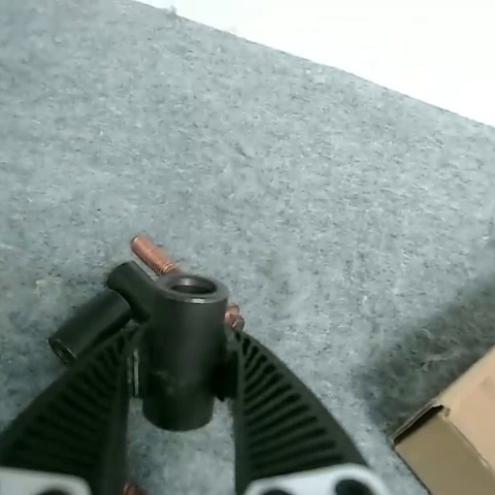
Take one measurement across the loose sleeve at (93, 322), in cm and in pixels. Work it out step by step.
True span ≈ 3.7 cm
Opposite edges: (53, 352), (125, 299)
Apparent span = √((125 - 53)² + (352 - 299)²) = 89 px
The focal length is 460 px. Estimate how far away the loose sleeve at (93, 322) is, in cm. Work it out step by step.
Distance from the camera = focal length · true span / apparent span = 460 · 3.7 / 89 = 19.1 cm
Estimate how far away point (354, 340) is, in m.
0.227
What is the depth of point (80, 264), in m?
0.234
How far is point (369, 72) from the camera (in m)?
0.407
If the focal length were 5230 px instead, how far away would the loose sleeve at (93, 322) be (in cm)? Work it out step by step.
Distance from the camera = focal length · true span / apparent span = 5230 · 3.7 / 89 = 217.4 cm
